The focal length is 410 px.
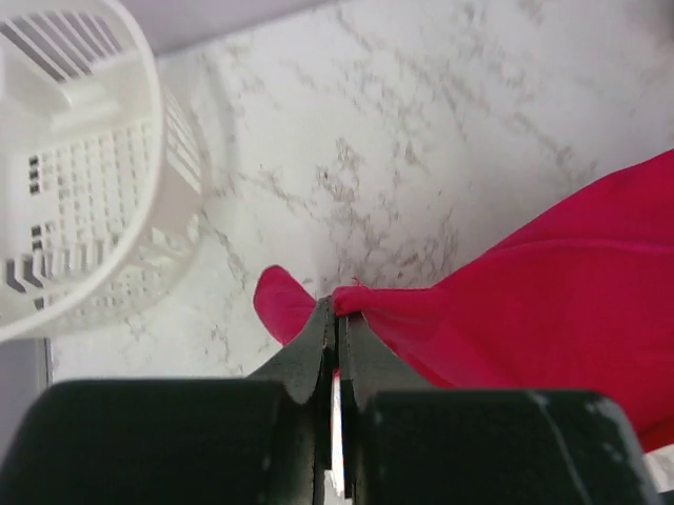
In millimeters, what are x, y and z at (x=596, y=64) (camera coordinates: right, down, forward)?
(328, -245, 528)

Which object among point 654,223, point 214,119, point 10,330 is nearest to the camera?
point 654,223

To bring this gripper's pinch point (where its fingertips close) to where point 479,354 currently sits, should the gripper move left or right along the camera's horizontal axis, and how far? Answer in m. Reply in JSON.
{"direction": "right", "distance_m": 0.088}

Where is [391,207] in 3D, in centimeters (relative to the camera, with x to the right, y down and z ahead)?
(6.0, -5.8, 51.5)

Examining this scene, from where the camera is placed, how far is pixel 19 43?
0.526m

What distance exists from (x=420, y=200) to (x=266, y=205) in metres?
0.196

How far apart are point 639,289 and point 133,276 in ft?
1.485

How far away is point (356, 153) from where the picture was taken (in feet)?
1.767

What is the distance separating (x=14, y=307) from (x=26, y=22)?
13.94 inches

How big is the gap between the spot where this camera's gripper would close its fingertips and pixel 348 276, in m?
0.352

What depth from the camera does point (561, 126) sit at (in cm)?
51.3

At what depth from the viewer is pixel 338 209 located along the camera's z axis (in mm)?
523

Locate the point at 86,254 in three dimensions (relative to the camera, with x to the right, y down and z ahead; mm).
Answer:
(-338, 0, 541)

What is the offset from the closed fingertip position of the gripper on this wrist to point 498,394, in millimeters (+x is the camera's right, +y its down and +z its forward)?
(14, -7, -116)

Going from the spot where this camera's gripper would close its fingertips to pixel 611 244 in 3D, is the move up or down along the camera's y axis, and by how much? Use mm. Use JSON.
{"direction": "up", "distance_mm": 24}

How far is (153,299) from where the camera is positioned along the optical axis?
0.514 meters

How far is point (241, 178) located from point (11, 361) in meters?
0.373

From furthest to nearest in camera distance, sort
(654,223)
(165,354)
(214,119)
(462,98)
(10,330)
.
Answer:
(214,119)
(462,98)
(165,354)
(10,330)
(654,223)

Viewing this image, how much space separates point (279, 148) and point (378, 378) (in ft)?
1.683

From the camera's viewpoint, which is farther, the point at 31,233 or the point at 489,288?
the point at 31,233

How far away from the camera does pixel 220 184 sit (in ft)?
1.808

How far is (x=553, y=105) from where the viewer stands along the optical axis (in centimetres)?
52.1

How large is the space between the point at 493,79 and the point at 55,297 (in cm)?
64.2

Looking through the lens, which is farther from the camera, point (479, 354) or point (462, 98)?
point (462, 98)

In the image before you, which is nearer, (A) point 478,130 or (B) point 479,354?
(B) point 479,354

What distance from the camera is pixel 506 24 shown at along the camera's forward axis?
55.8 cm

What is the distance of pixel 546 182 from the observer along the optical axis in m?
0.499
